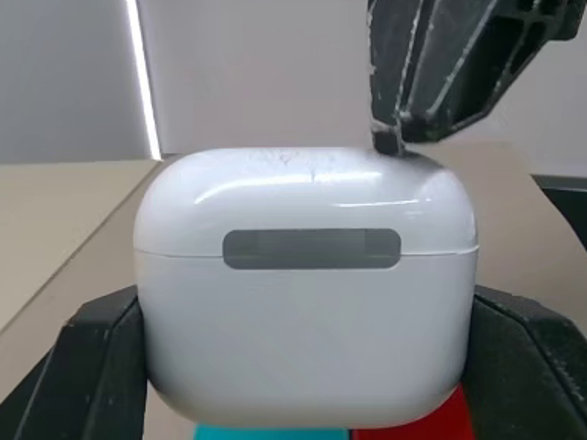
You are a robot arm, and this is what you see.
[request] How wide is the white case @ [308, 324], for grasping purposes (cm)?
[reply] about 4.7 cm
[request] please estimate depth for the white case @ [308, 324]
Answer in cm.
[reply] about 8.5 cm
